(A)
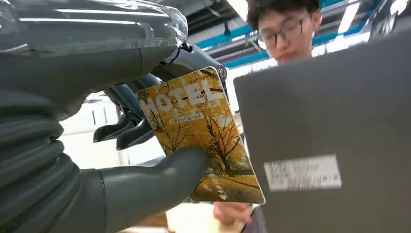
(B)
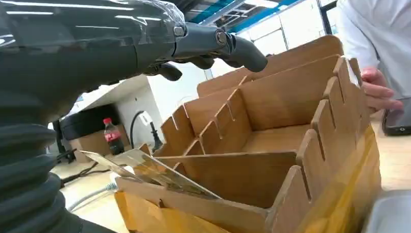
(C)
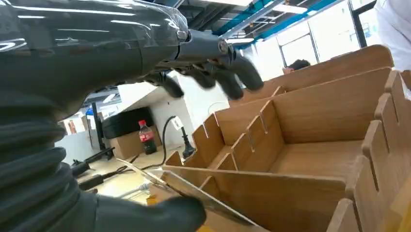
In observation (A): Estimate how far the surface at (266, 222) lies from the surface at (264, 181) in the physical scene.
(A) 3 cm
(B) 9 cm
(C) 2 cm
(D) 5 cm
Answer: (D)
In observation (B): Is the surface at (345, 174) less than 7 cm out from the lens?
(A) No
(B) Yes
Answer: (A)
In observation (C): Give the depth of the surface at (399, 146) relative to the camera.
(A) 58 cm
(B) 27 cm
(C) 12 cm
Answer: (C)
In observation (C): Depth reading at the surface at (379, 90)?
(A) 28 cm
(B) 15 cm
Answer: (B)
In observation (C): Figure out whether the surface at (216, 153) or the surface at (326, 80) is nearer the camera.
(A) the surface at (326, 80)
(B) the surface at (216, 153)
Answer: (A)
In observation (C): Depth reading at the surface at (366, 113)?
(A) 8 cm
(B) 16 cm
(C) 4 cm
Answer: (B)
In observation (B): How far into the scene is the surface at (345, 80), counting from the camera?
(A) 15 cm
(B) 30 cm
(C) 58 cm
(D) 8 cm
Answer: (A)
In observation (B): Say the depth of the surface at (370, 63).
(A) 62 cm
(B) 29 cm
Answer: (A)
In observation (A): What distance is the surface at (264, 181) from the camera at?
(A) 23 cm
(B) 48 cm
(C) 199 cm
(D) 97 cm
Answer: (A)
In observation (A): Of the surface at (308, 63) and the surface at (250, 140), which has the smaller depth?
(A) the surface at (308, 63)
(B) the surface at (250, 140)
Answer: (A)
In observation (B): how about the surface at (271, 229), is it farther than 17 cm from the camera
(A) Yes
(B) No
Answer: (B)
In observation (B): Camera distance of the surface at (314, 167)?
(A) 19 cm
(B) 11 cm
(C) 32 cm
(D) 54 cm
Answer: (B)
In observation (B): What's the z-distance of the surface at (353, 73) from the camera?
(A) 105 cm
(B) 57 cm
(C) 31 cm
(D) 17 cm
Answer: (D)
